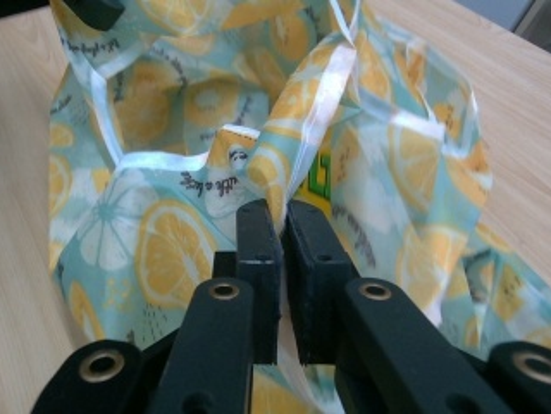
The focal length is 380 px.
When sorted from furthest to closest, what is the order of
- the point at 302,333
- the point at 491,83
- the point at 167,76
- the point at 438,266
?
1. the point at 491,83
2. the point at 167,76
3. the point at 438,266
4. the point at 302,333

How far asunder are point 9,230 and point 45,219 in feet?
0.081

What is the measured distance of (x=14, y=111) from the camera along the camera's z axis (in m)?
0.315

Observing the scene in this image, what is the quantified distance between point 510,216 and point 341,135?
0.660ft

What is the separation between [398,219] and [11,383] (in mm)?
224

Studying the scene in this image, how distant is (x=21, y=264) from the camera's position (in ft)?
0.779

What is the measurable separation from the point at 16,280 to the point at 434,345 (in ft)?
0.858

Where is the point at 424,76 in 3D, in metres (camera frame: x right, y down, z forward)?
(0.087, -0.076, 0.227)

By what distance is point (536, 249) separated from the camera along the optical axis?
29.0 cm

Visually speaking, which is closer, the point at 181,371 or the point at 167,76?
the point at 181,371

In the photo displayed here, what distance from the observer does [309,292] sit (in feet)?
0.257

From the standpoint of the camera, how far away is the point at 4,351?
0.207m

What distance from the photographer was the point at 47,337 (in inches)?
8.42

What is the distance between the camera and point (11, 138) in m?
0.296

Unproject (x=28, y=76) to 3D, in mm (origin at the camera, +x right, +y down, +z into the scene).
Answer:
(-239, -126, 341)

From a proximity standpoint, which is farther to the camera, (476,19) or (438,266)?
(476,19)

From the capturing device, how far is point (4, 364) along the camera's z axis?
20.3 centimetres
